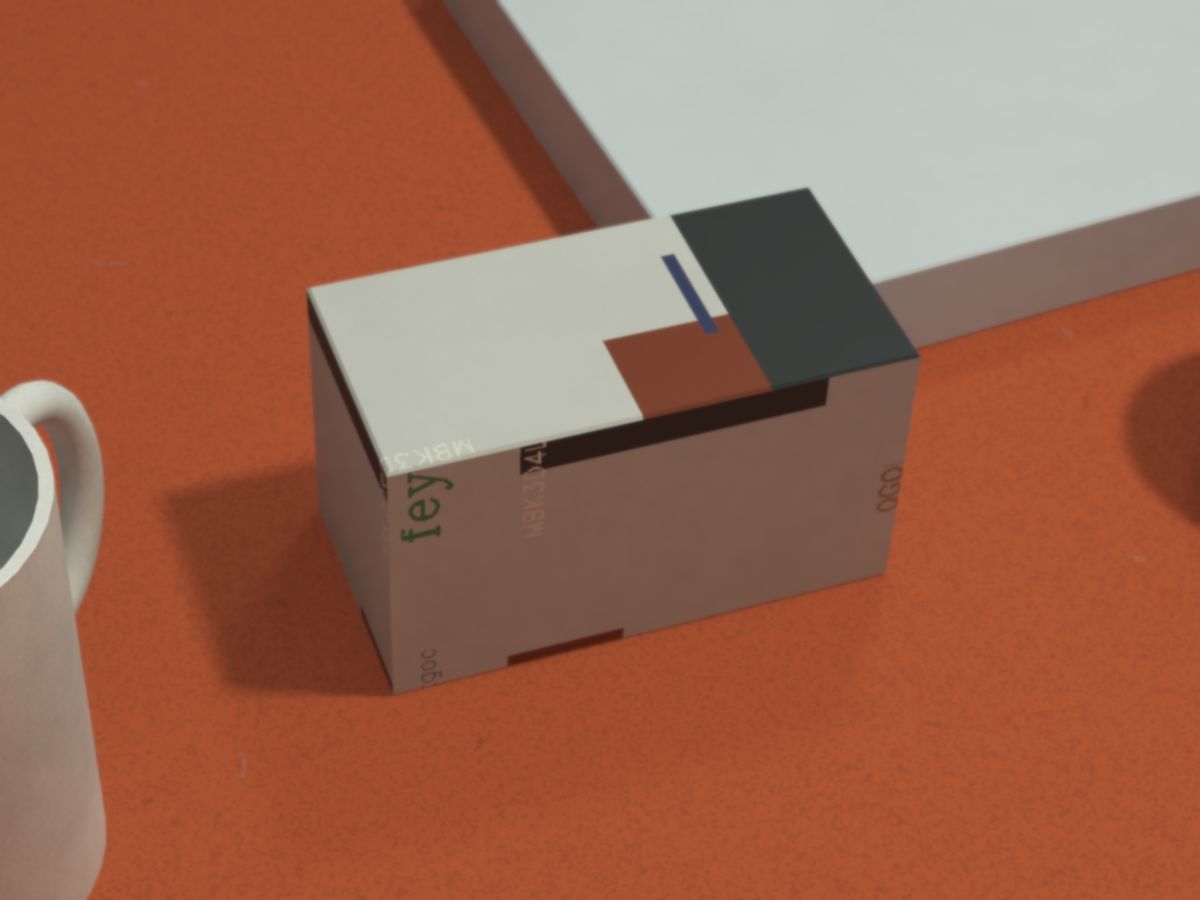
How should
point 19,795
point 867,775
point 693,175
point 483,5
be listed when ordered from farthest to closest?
point 483,5, point 693,175, point 867,775, point 19,795

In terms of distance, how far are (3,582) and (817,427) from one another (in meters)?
0.208

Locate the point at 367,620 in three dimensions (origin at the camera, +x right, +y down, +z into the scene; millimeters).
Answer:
(-58, 42, 658)

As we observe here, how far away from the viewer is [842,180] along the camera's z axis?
2.461ft

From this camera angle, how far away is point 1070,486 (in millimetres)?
709

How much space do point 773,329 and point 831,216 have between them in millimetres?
113

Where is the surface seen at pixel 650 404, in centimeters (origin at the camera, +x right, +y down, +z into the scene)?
(1.2, -1.1, 61.4)

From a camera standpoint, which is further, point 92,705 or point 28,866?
point 92,705

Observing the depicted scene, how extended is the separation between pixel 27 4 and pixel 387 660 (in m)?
0.314

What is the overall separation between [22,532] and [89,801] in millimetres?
63

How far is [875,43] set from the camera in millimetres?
799

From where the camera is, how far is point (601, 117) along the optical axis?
767 millimetres

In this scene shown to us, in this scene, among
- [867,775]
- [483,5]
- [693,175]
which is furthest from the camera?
[483,5]

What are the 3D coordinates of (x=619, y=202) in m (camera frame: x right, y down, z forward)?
(0.006, -0.071, 0.756)

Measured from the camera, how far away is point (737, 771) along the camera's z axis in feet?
2.080

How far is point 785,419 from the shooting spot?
628mm

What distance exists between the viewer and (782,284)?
2.120 ft

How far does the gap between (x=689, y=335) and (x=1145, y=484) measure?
15.2 cm

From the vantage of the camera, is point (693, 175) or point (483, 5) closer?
point (693, 175)

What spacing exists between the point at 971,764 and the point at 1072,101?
0.234m

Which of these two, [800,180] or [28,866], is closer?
[28,866]

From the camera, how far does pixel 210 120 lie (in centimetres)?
81.0

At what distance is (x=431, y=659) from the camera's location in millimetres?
643
